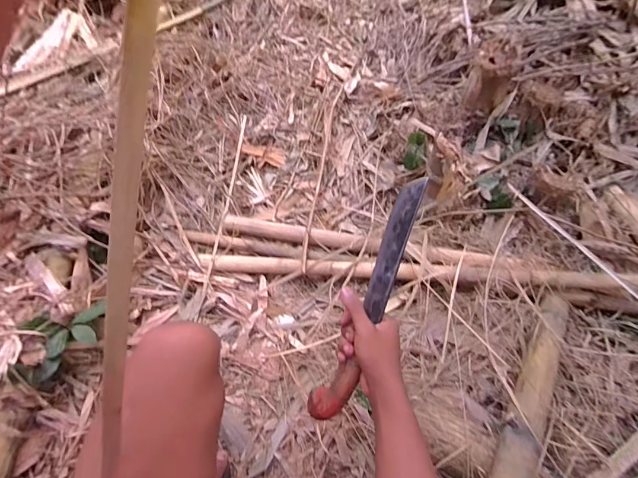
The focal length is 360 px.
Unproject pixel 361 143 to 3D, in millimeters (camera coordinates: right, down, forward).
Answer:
(159, -358, 1364)

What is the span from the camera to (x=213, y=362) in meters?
0.501

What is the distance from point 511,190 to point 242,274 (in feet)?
2.598

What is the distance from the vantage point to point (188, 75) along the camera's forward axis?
58.85 inches

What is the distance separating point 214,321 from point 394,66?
4.483 feet

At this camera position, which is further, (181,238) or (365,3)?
(365,3)

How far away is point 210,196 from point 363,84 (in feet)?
2.846

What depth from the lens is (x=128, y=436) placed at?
1.390ft

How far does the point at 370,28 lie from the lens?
6.160 feet

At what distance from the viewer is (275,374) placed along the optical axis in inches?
32.87

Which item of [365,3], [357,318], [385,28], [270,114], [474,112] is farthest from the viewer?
[365,3]

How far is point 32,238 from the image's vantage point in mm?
825

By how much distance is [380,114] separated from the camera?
147.9 cm

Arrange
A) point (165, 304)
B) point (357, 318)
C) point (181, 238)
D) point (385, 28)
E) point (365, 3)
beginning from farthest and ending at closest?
point (365, 3) → point (385, 28) → point (181, 238) → point (165, 304) → point (357, 318)

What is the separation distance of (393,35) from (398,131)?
2.196 feet

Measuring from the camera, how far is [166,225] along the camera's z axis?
3.566 feet

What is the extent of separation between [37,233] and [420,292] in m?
0.913

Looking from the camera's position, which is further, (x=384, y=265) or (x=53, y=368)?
(x=53, y=368)

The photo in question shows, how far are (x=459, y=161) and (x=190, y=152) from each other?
2.914 ft

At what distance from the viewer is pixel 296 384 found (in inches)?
31.30

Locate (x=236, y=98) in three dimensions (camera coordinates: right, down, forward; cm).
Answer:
(-34.4, -58.3, 150.8)

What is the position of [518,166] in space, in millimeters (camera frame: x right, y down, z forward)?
(611, -222, 1111)

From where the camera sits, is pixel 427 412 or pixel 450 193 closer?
pixel 427 412
